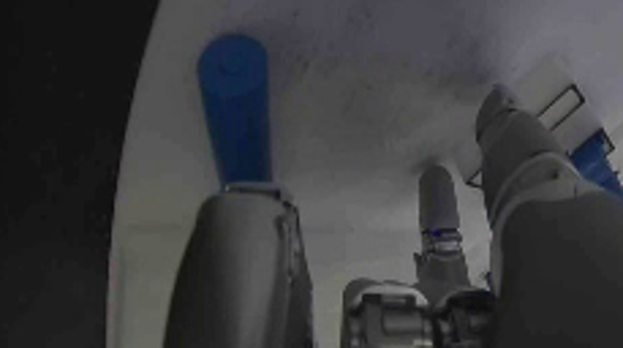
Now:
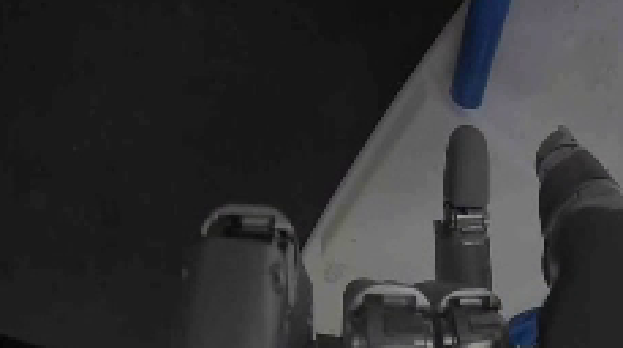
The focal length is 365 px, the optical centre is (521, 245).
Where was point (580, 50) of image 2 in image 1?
[339, 113]
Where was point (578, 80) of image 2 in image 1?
[350, 147]
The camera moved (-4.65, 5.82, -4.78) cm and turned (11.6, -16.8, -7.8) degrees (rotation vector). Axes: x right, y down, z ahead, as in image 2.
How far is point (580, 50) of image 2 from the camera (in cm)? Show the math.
Same point in image 1: (339, 113)
Lens distortion: too large to triangulate
Depth by eye: about 15.9 cm
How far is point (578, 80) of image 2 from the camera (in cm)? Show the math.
Same point in image 1: (350, 147)
Lens distortion: too large to triangulate
Depth by eye: about 17.1 cm
